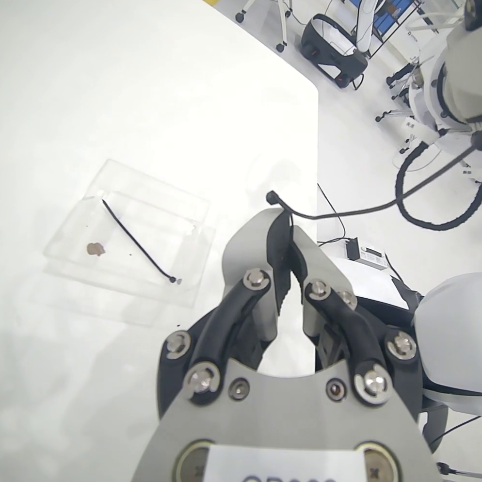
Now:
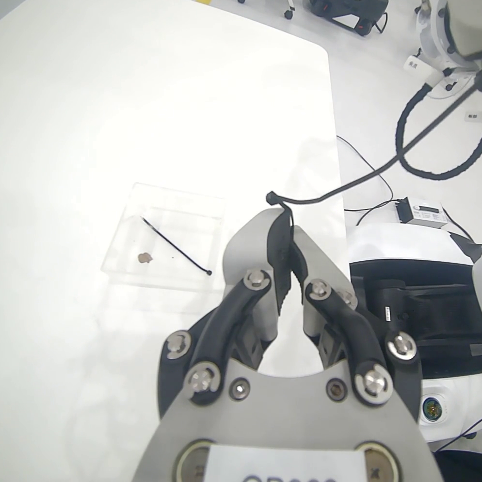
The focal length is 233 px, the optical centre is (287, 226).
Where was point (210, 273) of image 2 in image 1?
[173, 280]
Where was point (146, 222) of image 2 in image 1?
[106, 207]
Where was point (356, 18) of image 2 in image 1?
[338, 70]
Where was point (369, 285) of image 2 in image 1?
hidden
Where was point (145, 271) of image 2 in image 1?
[93, 265]
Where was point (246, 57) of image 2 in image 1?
[246, 71]
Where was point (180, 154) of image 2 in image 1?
[162, 143]
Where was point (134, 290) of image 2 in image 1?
[74, 286]
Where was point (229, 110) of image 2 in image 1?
[221, 115]
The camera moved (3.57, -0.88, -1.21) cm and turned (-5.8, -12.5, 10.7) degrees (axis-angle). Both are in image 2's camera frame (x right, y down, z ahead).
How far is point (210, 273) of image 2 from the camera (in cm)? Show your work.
Same point in image 1: (173, 280)
Lens distortion: small
Without the rotation = (173, 280) rotated by (5.8, 12.5, -10.7) degrees = (241, 267)
Parallax in x = 241 - 210 = 31 px
Pixels from centre = 241 - 287 = -46 px
Depth = (focal length × move right - pixels from centre × move ahead) / parallax = (233 × 3.57 - (-46) × (-1.21)) / 31 = (831.81 - 55.66) / 31 = 776.15 / 31 = 25.0 cm
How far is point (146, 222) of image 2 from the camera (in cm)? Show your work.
Same point in image 1: (106, 207)
Lens distortion: too large to triangulate
Depth ≈ 25.6 cm
